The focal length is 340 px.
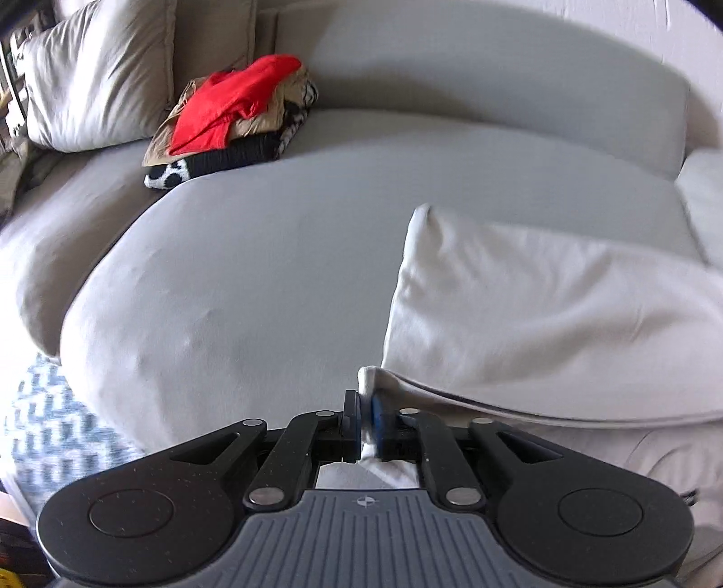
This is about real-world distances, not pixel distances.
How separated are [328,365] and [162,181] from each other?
507mm

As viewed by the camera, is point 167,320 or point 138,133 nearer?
point 167,320

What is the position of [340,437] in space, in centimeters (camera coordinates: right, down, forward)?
(-0.8, 3.7, 9.5)

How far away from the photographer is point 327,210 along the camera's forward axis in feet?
1.329

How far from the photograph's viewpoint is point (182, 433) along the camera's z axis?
0.705 feet

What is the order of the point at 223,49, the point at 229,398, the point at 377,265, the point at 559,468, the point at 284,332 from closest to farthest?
the point at 559,468 → the point at 229,398 → the point at 284,332 → the point at 377,265 → the point at 223,49

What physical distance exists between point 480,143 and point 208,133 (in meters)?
0.481

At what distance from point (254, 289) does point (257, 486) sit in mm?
269

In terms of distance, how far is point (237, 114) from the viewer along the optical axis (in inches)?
18.45

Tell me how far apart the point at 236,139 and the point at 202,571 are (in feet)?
1.928

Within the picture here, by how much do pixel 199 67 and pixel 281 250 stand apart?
0.589m

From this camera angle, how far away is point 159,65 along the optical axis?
1.528ft

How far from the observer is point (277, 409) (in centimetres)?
22.6

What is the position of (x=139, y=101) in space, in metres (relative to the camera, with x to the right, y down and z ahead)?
(-0.504, -0.469, 0.494)

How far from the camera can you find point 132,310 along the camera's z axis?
28.5 cm

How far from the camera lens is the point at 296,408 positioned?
8.94 inches

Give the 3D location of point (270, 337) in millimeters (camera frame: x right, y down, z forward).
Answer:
(-80, 19, 268)

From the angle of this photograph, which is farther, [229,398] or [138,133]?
[138,133]

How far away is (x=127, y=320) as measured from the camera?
277 millimetres

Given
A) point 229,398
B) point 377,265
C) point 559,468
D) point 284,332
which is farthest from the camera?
point 377,265

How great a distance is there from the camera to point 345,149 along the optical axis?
0.513 m

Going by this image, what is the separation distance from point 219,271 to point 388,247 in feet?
0.598

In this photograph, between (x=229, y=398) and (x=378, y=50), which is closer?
(x=229, y=398)
